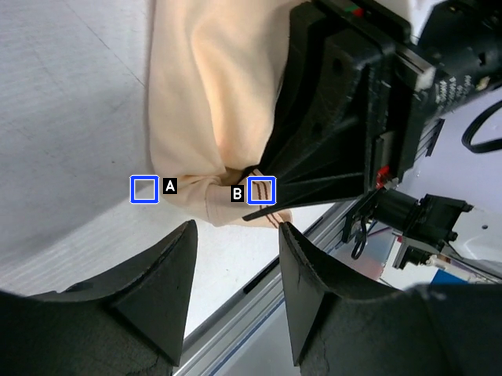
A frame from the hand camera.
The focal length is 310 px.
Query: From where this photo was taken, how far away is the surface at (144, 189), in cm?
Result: ~16.9 cm
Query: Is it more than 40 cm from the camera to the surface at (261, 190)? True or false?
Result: false
